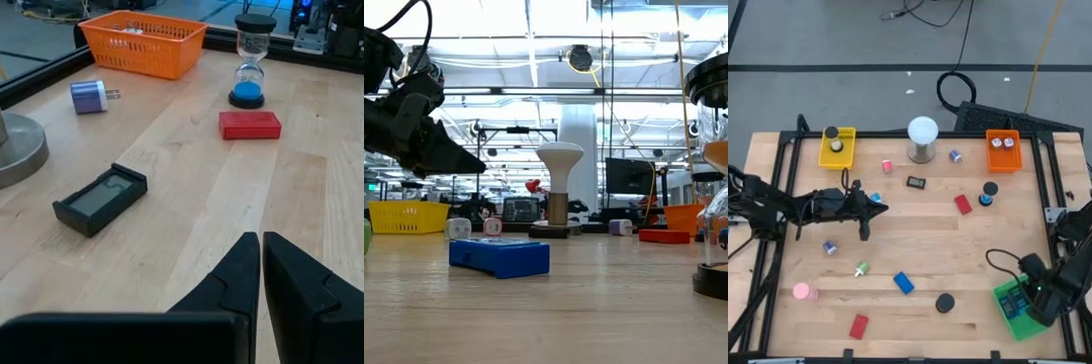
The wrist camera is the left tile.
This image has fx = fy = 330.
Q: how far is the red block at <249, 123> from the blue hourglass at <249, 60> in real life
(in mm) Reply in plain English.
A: I get 93 mm.
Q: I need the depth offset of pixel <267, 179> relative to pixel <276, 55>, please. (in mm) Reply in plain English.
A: My estimate is -255 mm.
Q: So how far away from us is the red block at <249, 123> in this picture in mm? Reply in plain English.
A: I'd say 333 mm.
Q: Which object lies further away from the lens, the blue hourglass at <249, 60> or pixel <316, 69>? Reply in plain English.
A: Pixel <316, 69>, it's more distant.
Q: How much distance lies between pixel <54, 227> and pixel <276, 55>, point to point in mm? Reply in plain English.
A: The distance is about 458 mm.
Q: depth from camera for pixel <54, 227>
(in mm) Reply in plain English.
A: About 246 mm.
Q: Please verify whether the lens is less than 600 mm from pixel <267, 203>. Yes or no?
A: yes
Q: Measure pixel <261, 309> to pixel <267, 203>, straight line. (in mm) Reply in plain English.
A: approx 97 mm
